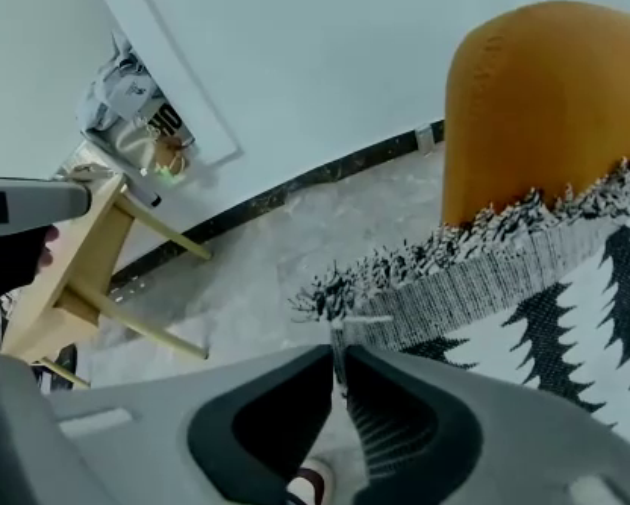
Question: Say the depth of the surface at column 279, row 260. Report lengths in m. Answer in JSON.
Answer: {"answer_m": 0.75}

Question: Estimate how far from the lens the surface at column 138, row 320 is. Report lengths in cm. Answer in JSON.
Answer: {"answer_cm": 50}

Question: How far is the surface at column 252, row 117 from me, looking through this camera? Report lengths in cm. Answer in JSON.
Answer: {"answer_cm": 62}

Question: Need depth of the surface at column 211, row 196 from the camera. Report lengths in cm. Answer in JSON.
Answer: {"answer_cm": 80}

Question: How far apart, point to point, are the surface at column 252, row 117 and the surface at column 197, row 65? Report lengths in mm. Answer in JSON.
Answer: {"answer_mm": 217}

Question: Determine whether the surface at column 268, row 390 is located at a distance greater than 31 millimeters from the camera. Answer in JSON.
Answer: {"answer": true}

